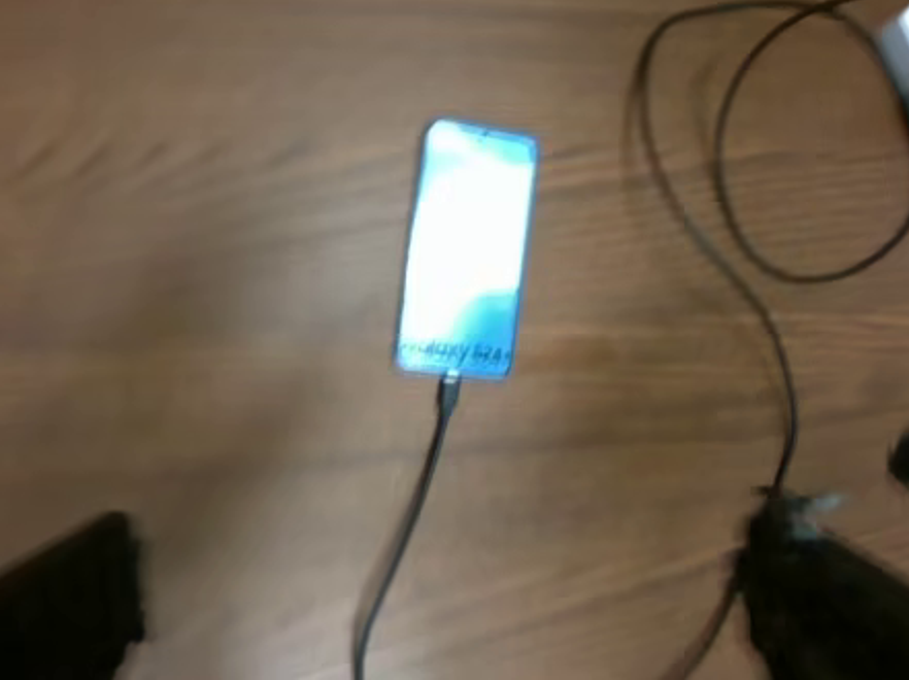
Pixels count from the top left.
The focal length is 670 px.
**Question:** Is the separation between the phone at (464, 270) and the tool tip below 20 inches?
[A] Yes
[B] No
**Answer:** [A]

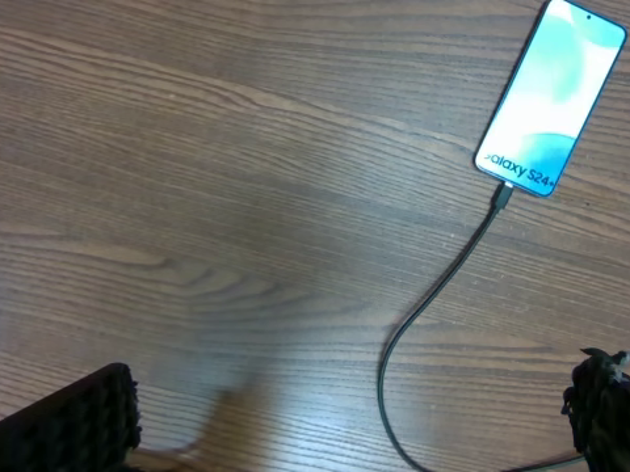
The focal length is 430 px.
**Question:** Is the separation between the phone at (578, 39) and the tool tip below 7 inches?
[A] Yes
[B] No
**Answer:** [B]

